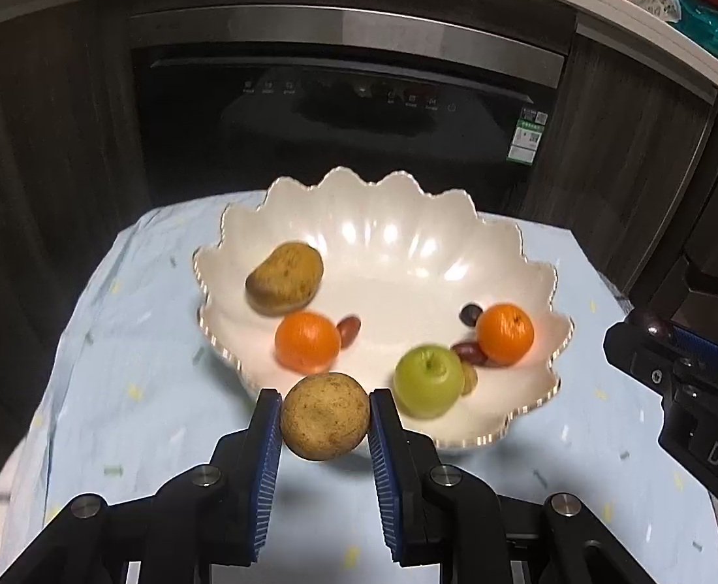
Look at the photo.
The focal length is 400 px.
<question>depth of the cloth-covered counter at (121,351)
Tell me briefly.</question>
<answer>The distance from the camera to the cloth-covered counter at (121,351) is 27.1 centimeters.</answer>
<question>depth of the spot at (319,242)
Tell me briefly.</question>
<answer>The distance from the camera to the spot at (319,242) is 37.1 centimeters.</answer>
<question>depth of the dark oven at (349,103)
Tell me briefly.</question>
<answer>The distance from the camera to the dark oven at (349,103) is 49.1 centimeters.</answer>
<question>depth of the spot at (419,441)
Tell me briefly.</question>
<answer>The distance from the camera to the spot at (419,441) is 9.4 centimeters.</answer>
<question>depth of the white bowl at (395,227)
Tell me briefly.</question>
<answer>The distance from the camera to the white bowl at (395,227) is 39.1 centimeters.</answer>
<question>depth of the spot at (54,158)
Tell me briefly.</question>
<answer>The distance from the camera to the spot at (54,158) is 36.3 centimeters.</answer>
